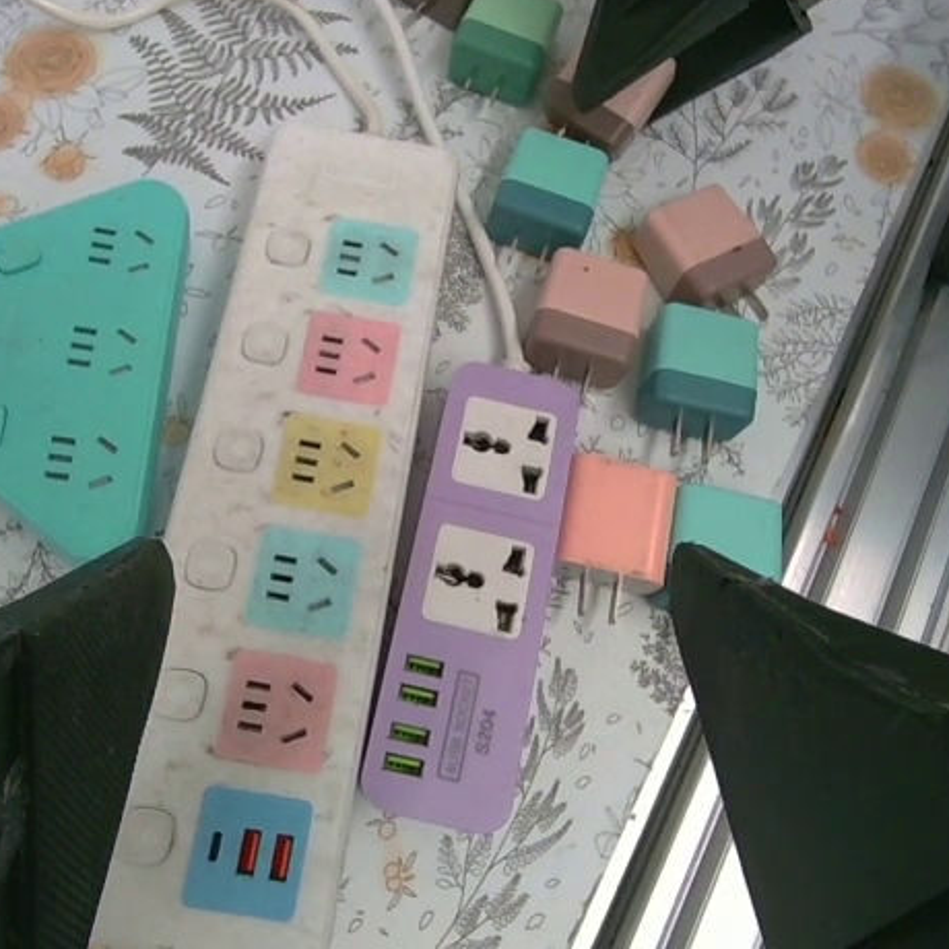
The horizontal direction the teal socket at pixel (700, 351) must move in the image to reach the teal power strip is left.
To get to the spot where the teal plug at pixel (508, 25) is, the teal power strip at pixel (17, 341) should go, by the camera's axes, 18.1 centimeters to the right, 15.2 centimeters up and 7.8 centimeters forward.
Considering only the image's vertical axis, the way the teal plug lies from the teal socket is up.
